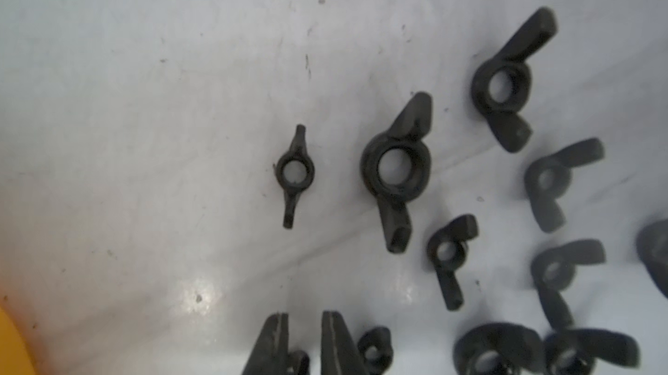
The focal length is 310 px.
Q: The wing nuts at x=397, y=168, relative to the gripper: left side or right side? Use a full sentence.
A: The wing nuts at x=397, y=168 is positioned to the gripper's right.
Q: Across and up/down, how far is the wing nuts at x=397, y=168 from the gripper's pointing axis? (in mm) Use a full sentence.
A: Move the gripper 27 millimetres to the right and 40 millimetres up.
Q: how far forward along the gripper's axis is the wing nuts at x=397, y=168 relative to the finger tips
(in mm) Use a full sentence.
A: Measured along the approach axis, the fingertips are short of the wing nuts at x=397, y=168 by 23 millimetres.
